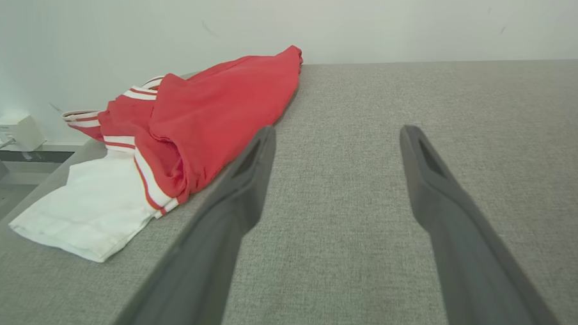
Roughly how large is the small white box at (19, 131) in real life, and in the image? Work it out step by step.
Physical span ≈ 8.8 cm
Edges: (2, 142), (35, 122)
Apparent span = √((35 − 2)² + (142 − 122)²) = 39 px
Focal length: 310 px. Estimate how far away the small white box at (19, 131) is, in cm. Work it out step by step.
Distance from the camera = focal length × physical span ÷ apparent span = 310 × 8.8 ÷ 39 = 69.9 cm
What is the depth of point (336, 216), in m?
0.22
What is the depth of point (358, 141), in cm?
28.4
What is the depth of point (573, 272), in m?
0.18
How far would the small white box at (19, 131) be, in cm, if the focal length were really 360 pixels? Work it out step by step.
Distance from the camera = focal length × physical span ÷ apparent span = 360 × 8.8 ÷ 39 = 81.2 cm
